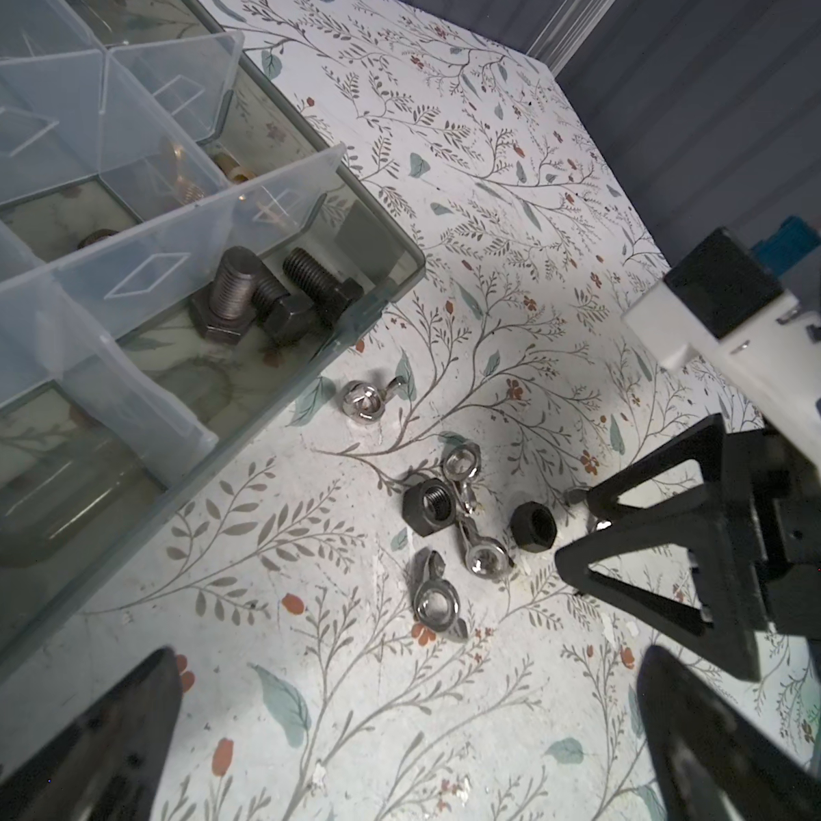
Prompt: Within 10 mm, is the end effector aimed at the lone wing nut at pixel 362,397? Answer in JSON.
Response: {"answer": false}

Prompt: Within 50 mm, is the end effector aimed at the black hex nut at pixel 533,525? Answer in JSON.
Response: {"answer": false}

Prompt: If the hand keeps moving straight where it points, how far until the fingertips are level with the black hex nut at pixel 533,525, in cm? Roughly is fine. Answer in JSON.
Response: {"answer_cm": 15}

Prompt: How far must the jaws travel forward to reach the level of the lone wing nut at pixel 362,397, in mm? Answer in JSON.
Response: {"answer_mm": 145}

